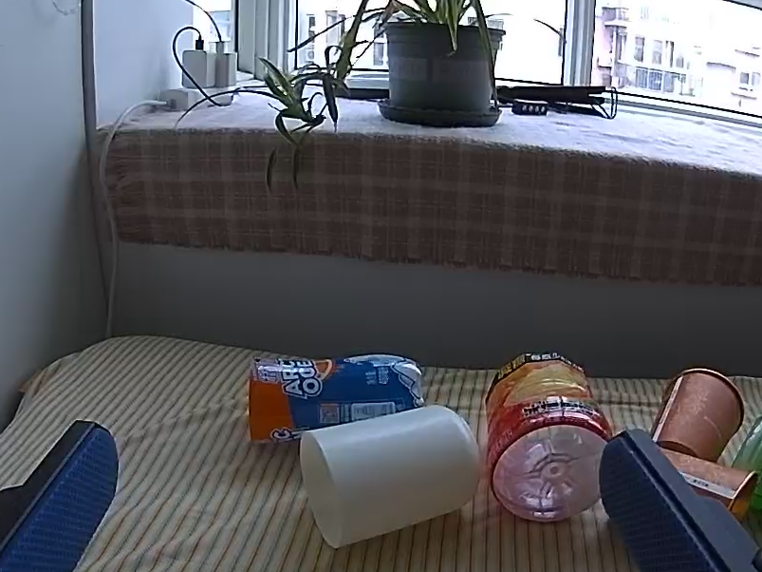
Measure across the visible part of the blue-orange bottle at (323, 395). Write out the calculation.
True span: about 12.2 cm
Opposite edges: (247, 402), (420, 388)
Span in the image = sqrt((420 - 247)^2 + (402 - 388)^2) = 174 px
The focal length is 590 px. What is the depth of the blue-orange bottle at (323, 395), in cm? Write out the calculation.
Depth = focal length * true span / span in the image = 590 * 12.2 / 174 = 41.4 cm
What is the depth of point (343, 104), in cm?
78.7
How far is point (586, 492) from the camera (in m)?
0.335
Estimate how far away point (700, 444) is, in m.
0.339
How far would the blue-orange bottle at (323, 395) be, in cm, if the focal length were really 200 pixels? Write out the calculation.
Depth = focal length * true span / span in the image = 200 * 12.2 / 174 = 14.0 cm
